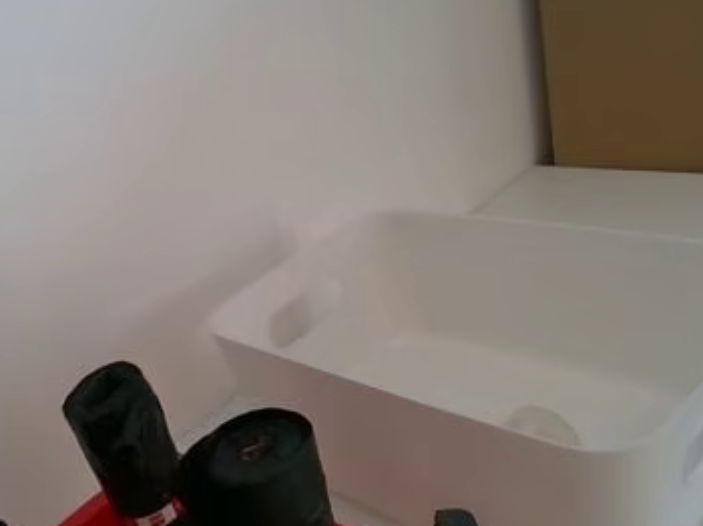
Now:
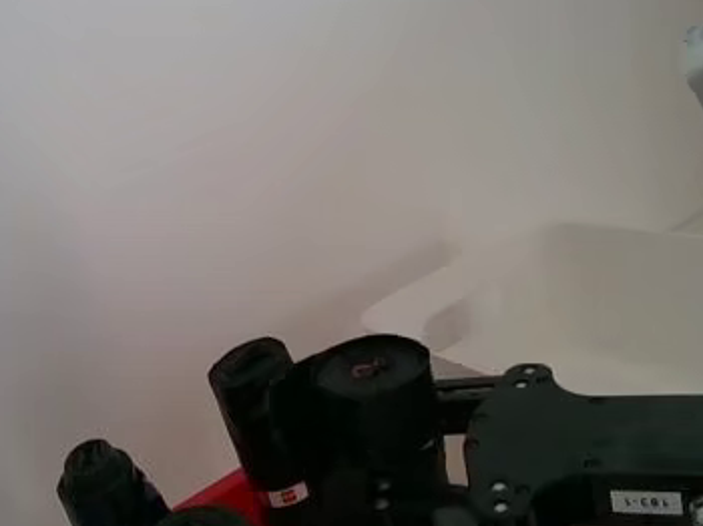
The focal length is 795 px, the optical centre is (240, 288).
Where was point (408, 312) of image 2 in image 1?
[250, 316]
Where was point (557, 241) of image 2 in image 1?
[385, 230]
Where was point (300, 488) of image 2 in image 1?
[168, 511]
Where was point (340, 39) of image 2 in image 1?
[161, 41]
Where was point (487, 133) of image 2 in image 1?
[310, 128]
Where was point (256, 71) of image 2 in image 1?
[78, 79]
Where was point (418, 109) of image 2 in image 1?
[244, 108]
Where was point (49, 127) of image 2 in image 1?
out of view
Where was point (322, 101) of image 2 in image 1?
[148, 106]
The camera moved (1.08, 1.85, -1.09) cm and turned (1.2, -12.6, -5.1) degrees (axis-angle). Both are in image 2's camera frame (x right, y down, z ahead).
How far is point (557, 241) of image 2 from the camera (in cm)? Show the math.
In image 1: (385, 230)
Lens distortion: small
Without the rotation = (385, 230) rotated by (-1.2, 12.6, 5.1) degrees = (580, 266)
Disparity in y = 266 - 241 = 25 px
Pixels from centre = 266 - 288 = -22 px
Depth = (focal length × move down - pixels from centre × move ahead) / disparity = (795 × 1.85 - (-22) × (-1.09)) / 25 = (1470.75 - 23.98) / 25 = 1446.77 / 25 = 57.9 cm
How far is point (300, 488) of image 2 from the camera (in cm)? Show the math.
In image 1: (168, 511)
Lens distortion: small
Without the rotation = (168, 511) rotated by (-1.2, 12.6, 5.1) degrees = (323, 530)
Disparity in y = 530 - 488 = 42 px
Pixels from centre = 530 - 288 = 242 px
Depth = (focal length × move down - pixels from centre × move ahead) / disparity = (795 × 1.85 - 242 × (-1.09)) / 42 = (1470.75 - (-263.78)) / 42 = 1734.53 / 42 = 41.3 cm
